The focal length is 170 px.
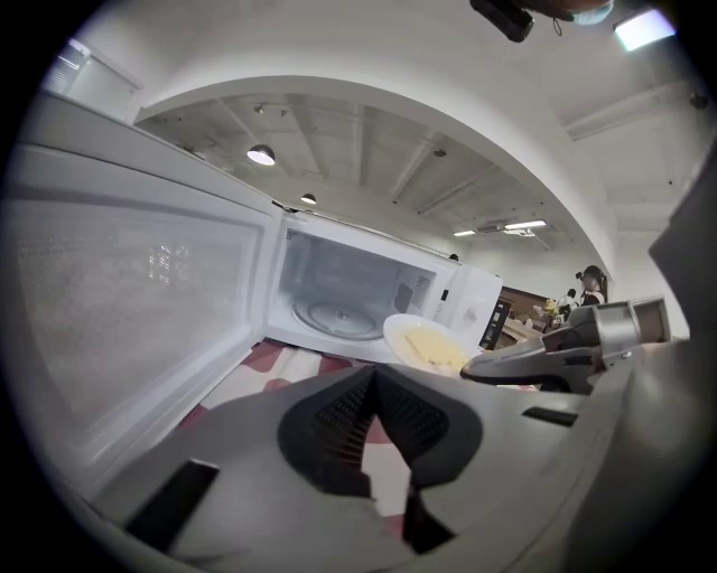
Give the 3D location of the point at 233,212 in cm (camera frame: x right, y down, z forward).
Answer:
(-13.8, -7.5, 14.1)

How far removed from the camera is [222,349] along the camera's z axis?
180mm

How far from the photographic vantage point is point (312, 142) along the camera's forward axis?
269.6 cm

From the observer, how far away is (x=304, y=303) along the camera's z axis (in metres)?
0.42

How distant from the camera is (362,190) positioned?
4172mm

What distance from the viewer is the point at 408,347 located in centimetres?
17.9

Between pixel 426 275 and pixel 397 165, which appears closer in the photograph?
pixel 426 275

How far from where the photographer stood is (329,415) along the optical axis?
0.205 feet

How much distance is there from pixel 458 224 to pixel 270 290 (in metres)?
5.38

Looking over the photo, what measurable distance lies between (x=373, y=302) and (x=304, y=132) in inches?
143.08

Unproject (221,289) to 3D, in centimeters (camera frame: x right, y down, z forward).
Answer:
(-17.4, 0.7, 16.6)

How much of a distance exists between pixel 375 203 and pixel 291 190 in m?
2.26

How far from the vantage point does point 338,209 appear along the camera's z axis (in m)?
4.19

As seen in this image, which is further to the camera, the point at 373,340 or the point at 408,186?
the point at 408,186

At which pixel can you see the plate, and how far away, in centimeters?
(425, 341), 19.2 centimeters

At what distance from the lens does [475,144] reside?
3.270 ft

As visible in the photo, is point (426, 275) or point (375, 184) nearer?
point (426, 275)

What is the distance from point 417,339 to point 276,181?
5.20 meters
